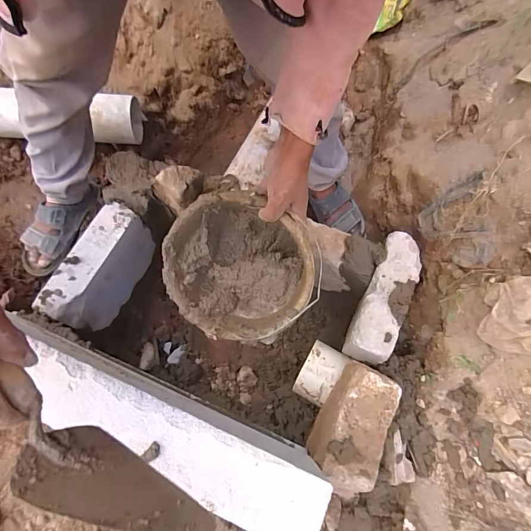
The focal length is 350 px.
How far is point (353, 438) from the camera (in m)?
0.536
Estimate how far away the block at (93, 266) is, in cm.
79.3
